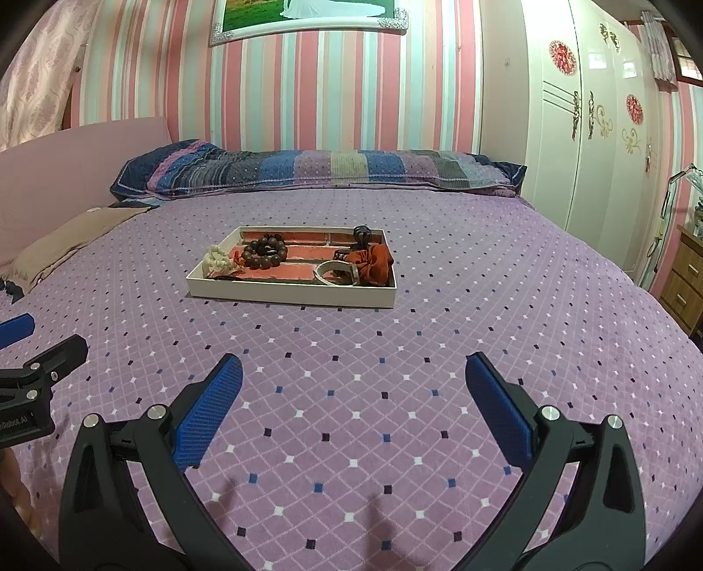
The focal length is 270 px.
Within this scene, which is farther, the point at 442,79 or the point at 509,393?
the point at 442,79

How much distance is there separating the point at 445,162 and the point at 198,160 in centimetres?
138.4

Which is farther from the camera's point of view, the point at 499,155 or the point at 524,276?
the point at 499,155

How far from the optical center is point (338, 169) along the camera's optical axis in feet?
3.709

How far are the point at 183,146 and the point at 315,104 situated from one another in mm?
926

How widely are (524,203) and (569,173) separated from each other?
0.449 meters

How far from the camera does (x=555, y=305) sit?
38.4cm

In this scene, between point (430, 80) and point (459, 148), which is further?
point (459, 148)

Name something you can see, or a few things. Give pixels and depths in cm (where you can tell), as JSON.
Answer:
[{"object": "orange fabric scrunchie", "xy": [376, 264], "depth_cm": 40.5}, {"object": "shallow white tray", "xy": [290, 294], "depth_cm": 38.9}, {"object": "white bangle", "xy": [336, 272]}, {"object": "dark wooden bead bracelet", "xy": [265, 251]}]

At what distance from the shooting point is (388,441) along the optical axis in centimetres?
20.7

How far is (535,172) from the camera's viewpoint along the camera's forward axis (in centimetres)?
110.3

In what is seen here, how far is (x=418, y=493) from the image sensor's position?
159 millimetres

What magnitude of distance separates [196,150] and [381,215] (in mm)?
1444

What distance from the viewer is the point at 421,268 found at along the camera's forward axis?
0.507 m

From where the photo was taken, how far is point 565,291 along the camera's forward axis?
0.422 m

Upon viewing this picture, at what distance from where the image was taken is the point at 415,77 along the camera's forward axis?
1.391 m

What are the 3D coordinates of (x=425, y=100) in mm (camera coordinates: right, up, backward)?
(498, 1191, -1475)

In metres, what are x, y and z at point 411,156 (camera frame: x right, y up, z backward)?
(0.304, 0.614, -1.230)
